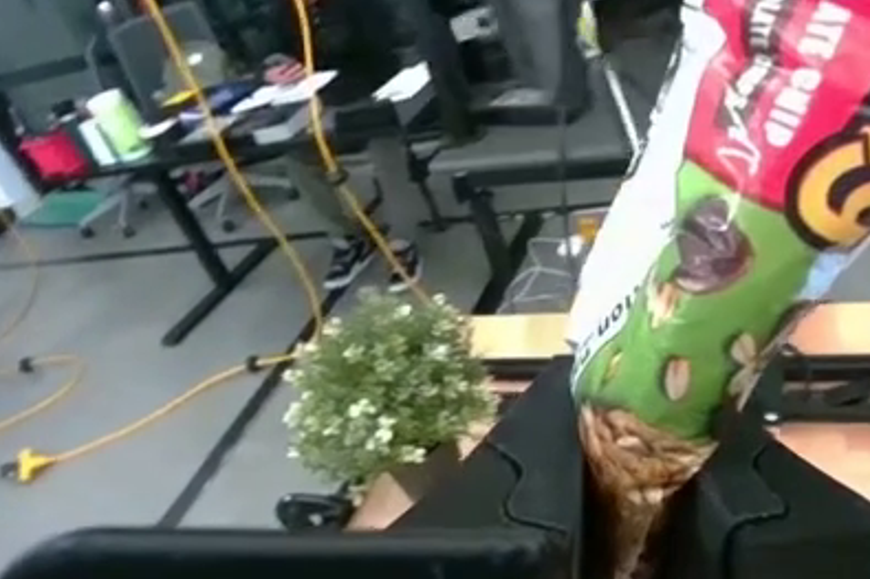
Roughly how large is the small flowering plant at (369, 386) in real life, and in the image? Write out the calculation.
Physical size: about 18.7 cm
Edges: (286, 422), (471, 344)
Size in the image = sqrt((471 - 286)^2 + (422 - 344)^2) = 201 px
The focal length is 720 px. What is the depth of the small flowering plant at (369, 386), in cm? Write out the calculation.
Depth = focal length * physical size / size in the image = 720 * 18.7 / 201 = 67.0 cm
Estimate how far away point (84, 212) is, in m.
4.738
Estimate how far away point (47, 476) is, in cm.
246.1
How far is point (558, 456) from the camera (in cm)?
7.1
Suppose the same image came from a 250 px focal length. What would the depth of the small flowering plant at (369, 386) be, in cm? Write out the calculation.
Depth = focal length * physical size / size in the image = 250 * 18.7 / 201 = 23.3 cm
